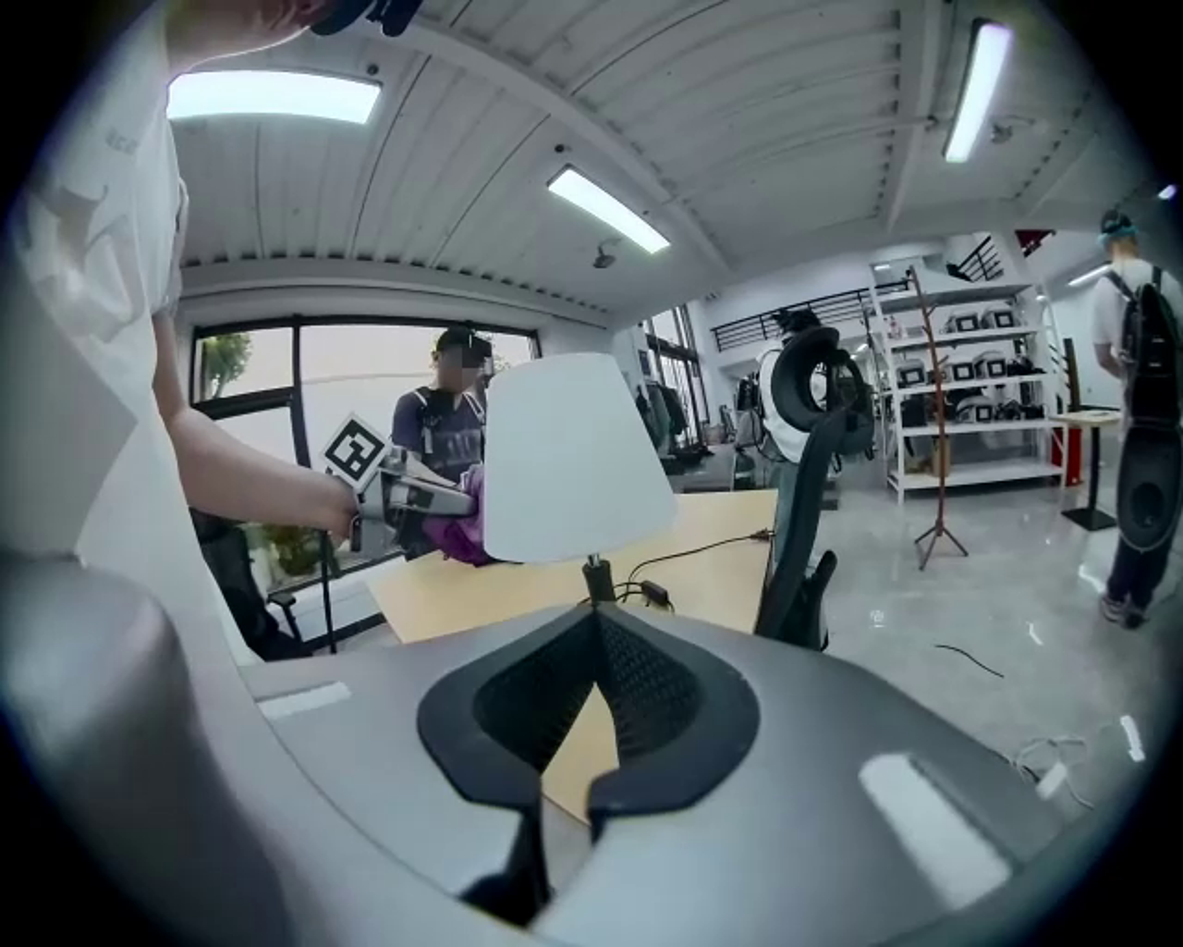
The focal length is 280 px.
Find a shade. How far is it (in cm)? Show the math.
Location: (572, 457)
Opposite edges: (561, 356), (583, 558)
Size in the image = √((583 − 561)² + (558 − 356)²) = 203 px
Physical size ≈ 16.9 cm
Depth = focal length × physical size ÷ size in the image = 280 × 16.9 ÷ 203 = 23.3 cm
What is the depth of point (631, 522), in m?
0.22
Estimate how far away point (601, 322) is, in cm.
382.5
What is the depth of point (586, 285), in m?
3.07
